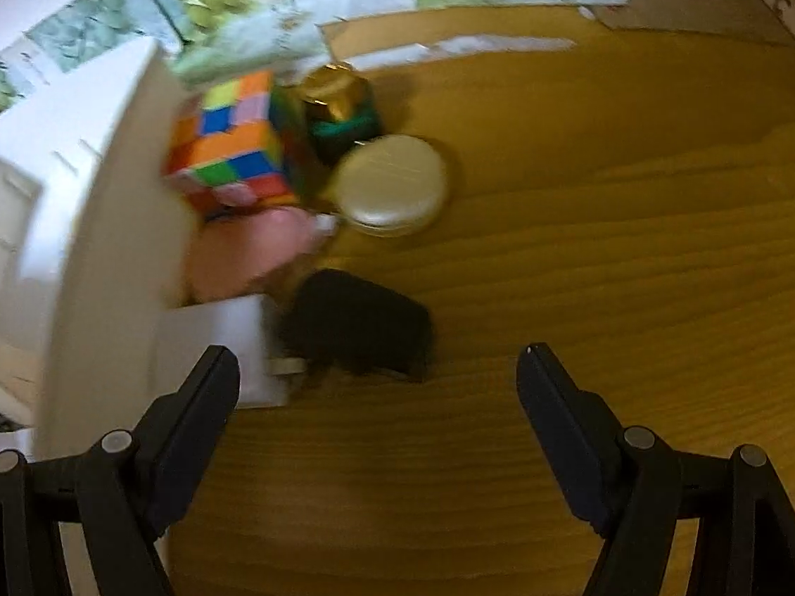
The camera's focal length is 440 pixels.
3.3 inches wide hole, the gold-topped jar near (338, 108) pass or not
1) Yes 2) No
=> 1)
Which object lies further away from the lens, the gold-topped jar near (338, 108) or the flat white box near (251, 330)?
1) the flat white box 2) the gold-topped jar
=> 2)
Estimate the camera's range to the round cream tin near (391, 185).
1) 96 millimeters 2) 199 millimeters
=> 2)
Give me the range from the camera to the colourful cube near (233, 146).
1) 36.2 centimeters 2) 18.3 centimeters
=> 2)
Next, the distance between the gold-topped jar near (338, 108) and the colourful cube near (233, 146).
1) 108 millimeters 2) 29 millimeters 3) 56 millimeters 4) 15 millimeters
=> 3)
